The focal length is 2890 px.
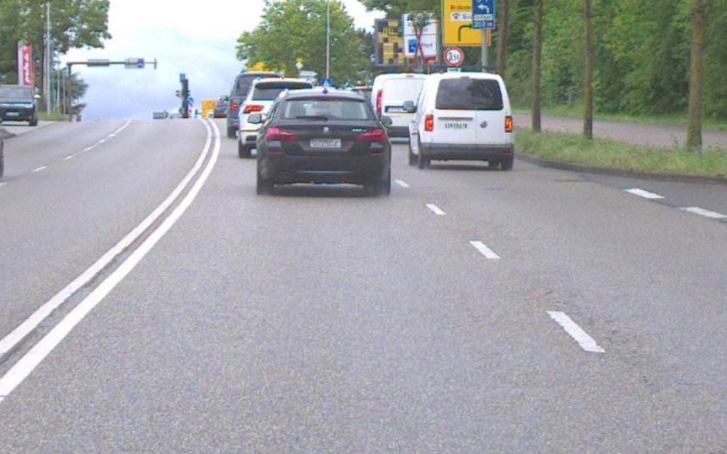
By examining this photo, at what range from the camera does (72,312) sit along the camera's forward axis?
19.0 meters

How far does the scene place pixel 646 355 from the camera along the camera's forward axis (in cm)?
1623

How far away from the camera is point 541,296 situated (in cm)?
2019

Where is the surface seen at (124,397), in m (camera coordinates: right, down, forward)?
(-1.14, 0.81, 13.84)

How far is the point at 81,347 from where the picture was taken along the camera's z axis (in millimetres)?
16332

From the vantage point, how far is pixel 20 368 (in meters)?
15.2

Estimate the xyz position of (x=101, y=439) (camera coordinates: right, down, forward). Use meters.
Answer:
(-1.12, 0.90, 12.39)

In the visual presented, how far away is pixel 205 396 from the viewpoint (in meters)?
13.8

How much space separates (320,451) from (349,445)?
119 mm

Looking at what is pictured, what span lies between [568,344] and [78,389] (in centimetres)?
376

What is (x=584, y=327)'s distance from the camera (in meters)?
18.0

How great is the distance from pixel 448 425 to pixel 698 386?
7.80 ft

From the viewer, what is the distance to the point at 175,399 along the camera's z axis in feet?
44.9

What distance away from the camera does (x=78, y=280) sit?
858 inches

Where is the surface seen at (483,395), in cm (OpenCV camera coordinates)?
(58, 81, 1405)
